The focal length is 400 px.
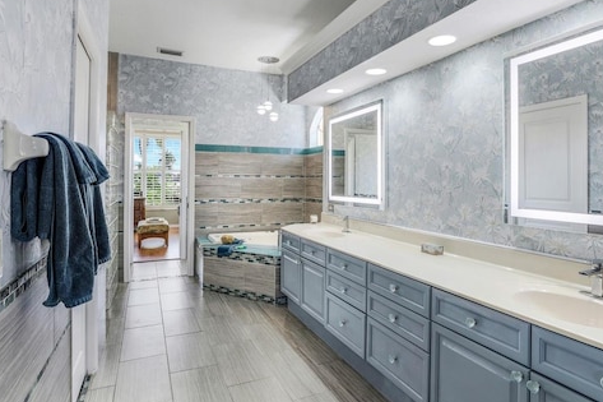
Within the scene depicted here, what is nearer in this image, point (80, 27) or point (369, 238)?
point (80, 27)

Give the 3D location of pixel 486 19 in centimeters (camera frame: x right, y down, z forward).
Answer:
(97, -95, 197)

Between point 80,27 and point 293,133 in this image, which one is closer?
point 80,27

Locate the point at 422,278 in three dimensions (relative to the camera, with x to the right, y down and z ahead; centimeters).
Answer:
(62, 40, 199)

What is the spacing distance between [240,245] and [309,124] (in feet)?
7.21

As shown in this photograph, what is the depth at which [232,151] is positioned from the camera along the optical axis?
18.4ft

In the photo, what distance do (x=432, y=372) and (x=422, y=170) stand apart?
4.73ft

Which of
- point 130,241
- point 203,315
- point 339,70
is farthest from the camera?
point 130,241

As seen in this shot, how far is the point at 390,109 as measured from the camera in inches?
128

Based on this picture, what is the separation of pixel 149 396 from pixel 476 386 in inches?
76.7

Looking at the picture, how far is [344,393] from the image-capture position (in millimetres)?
2505

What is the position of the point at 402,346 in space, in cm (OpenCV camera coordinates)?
(56, 79, 215)

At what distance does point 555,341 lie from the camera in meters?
1.32

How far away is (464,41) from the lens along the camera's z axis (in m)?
2.30

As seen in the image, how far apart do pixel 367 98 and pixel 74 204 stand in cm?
282

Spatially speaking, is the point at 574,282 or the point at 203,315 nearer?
the point at 574,282

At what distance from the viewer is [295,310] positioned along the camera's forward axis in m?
3.90

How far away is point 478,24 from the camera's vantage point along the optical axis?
2.04 metres

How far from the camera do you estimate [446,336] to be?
1.83 m

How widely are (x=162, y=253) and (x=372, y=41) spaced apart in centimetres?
576

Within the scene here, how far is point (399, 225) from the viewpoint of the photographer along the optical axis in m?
3.15

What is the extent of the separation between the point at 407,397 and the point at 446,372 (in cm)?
52

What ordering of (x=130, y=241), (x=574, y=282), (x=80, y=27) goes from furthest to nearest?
1. (x=130, y=241)
2. (x=80, y=27)
3. (x=574, y=282)
